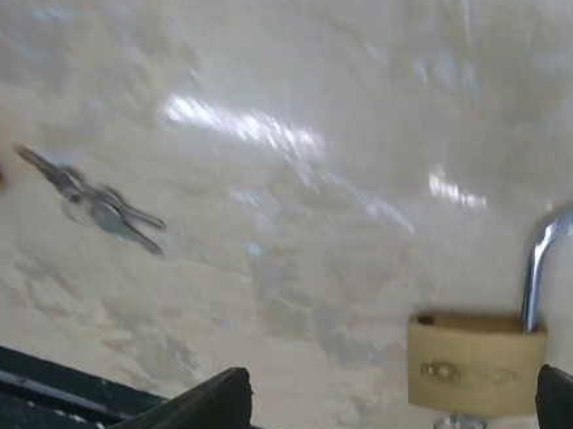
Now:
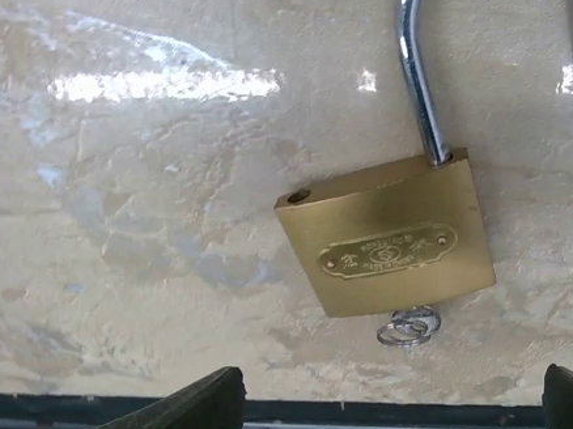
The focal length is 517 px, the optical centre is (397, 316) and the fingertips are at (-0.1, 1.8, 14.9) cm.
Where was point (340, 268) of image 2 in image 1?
[436, 376]
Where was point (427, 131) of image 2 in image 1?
[525, 306]
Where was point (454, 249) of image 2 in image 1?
[517, 386]
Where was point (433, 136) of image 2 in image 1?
[528, 311]
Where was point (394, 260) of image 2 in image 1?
[475, 381]
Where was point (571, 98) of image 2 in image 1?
out of view
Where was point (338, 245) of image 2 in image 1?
[442, 360]
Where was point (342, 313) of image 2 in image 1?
[418, 403]
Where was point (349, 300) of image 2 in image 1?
[431, 397]
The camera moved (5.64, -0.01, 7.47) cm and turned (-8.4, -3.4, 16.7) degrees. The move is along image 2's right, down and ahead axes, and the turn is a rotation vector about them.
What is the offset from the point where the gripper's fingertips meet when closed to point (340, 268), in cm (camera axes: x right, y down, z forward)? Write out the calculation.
Match in image 1: (436, 376)
Lens distortion: small
Without the rotation = (436, 376) rotated by (8.4, 3.4, -16.7) degrees = (471, 283)
Shift in x = 471 - 340 = 131 px
Pixels from centre = 471 - 397 = 74 px
Depth = (focal length · move right - pixels from centre · move ahead) / shift = (517 · 5.64 - 74 · 7.47) / 131 = (2915.88 - 552.78) / 131 = 2363.1 / 131 = 18.0 cm
Right of the camera = (x - centre x) · depth / focal length = (340 - 397) · 18.0 / 517 = -2.0 cm
Down from the camera = (y - centre y) · depth / focal length = (268 - 316) · 18.0 / 517 = -1.7 cm
From the fingertips = (right, down, depth) - fingertips = (-2.0, -1.7, 18.0) - (-0.1, 1.8, 14.9) = (-1.9, -3.5, 3.1) cm
Between the fingers? no
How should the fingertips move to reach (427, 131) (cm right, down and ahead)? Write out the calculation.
Match in image 1: (525, 306)
Lens distortion: small
Without the rotation = (525, 306) rotated by (8.4, 3.4, -16.7) degrees = (541, 187)
Shift in x = 541 - 427 = 114 px
Pixels from centre = 541 - 397 = 144 px
Depth = (focal length · move right - pixels from centre · move ahead) / shift = (517 · 5.64 - 144 · 7.47) / 114 = (2915.88 - 1075.68) / 114 = 1840.2 / 114 = 16.1 cm
Right of the camera = (x - centre x) · depth / focal length = (427 - 397) · 16.1 / 517 = 0.9 cm
Down from the camera = (y - centre y) · depth / focal length = (131 - 316) · 16.1 / 517 = -5.8 cm
From the fingertips = (right, down, depth) - fingertips = (0.9, -5.8, 16.1) - (-0.1, 1.8, 14.9) = (1.0, -7.6, 1.2) cm
Between the fingers? no
